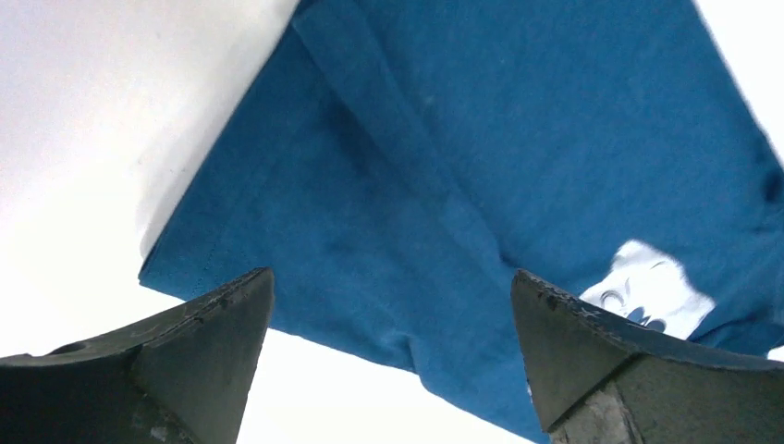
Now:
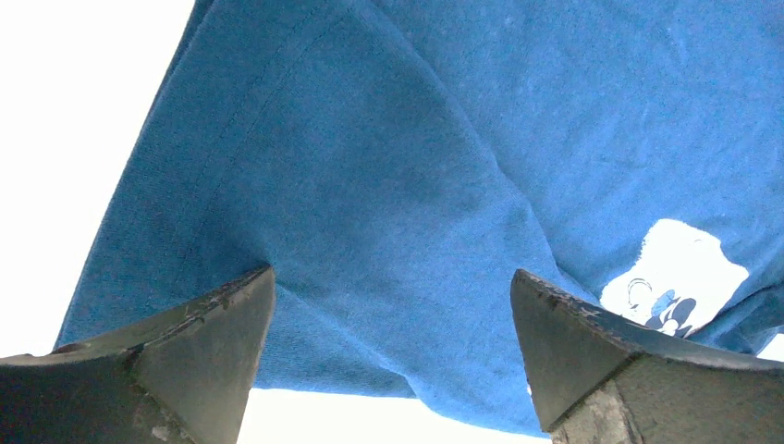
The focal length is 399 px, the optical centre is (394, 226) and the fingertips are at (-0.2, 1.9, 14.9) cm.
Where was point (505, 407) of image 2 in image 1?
[488, 393]
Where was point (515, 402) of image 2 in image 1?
[499, 390]
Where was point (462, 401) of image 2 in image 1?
[451, 379]
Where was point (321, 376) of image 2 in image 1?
[334, 332]
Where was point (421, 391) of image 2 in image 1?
[418, 363]
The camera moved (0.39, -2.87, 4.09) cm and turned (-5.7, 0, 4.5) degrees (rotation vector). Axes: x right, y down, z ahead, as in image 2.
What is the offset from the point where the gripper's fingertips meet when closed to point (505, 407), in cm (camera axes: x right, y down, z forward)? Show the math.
Match in image 1: (488, 393)
Lens distortion: small
Without the rotation = (488, 393) rotated by (5.7, 0, -4.5) degrees = (496, 341)
Disparity in y = 341 - 407 = -66 px
Pixels from centre = 341 - 226 = 115 px
Depth = (focal length × move down - pixels from centre × move ahead) / disparity = (399 × (-2.87) - 115 × 4.09) / (-66) = (-1145.13 - 470.35) / (-66) = -1615.48 / (-66) = 24.5 cm
Right of the camera = (x - centre x) × depth / focal length = (505 - 394) × 24.5 / 399 = 6.8 cm
Down from the camera = (y - centre y) × depth / focal length = (407 - 226) × 24.5 / 399 = 11.1 cm
Offset = (right, down, depth) - fingertips = (6.8, 11.1, 24.5) - (-0.2, 1.9, 14.9) = (7.0, 9.2, 9.6) cm
Between the fingers? no
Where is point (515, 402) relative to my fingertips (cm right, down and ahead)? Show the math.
Match in image 1: (499, 390)
Lens distortion: small
Without the rotation = (499, 390) rotated by (5.7, 0, -4.5) degrees = (506, 337)
Disparity in y = 337 - 402 = -65 px
Pixels from centre = 337 - 226 = 111 px
Depth = (focal length × move down - pixels from centre × move ahead) / disparity = (399 × (-2.87) - 111 × 4.09) / (-65) = (-1145.13 - 453.99) / (-65) = -1599.12 / (-65) = 24.6 cm
Right of the camera ≈ 7.6 cm
Down from the camera ≈ 11.0 cm
Offset = (right, down, depth) - fingertips = (7.6, 11.0, 24.6) - (-0.2, 1.9, 14.9) = (7.8, 9.1, 9.7) cm
Between the fingers? no
